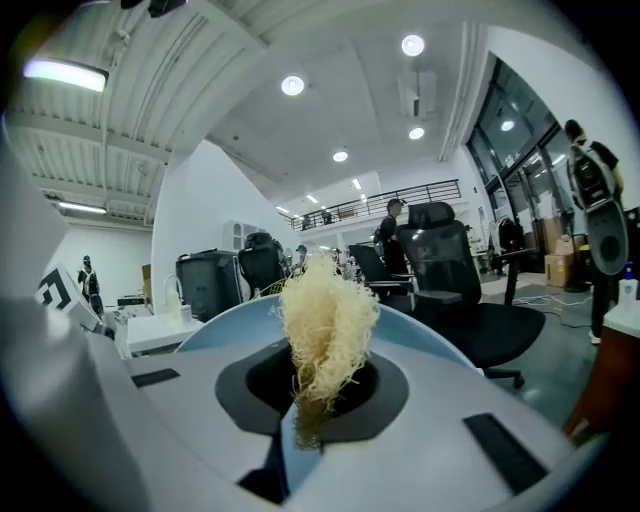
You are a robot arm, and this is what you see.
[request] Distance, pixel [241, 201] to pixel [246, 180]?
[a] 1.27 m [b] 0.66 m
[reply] b
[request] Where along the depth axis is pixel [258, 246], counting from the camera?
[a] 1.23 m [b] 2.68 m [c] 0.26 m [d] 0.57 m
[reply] a
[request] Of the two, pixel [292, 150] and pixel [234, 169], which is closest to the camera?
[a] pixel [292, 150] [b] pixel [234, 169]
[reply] b
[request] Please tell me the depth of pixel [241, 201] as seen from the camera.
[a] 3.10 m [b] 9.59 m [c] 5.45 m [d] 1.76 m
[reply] a
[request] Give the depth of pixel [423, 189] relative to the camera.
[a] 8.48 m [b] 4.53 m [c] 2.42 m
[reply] b
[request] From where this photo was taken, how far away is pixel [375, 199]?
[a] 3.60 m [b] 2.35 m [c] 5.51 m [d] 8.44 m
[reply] c
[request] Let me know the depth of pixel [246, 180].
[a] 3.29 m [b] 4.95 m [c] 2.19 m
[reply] a
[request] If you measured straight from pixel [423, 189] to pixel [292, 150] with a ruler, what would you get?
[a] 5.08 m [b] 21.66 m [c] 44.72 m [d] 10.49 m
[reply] a
